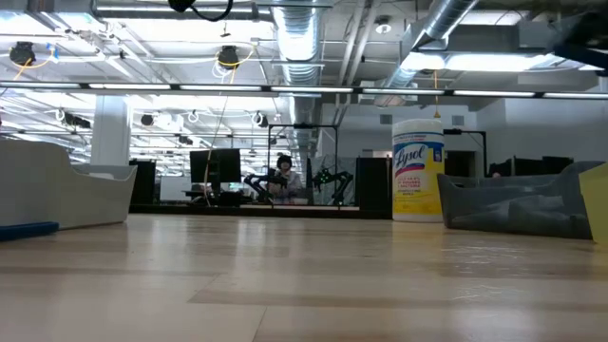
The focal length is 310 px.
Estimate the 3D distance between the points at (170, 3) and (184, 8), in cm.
1.7
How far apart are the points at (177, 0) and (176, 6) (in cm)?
0.8
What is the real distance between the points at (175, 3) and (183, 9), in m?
0.015
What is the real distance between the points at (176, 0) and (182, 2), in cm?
2.1
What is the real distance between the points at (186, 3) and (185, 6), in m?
0.004
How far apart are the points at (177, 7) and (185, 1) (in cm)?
1.9
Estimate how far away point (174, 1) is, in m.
0.366
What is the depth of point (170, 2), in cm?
37.2
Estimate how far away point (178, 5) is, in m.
0.372
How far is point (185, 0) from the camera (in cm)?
38.7
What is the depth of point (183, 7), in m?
0.382
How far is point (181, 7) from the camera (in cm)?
37.9
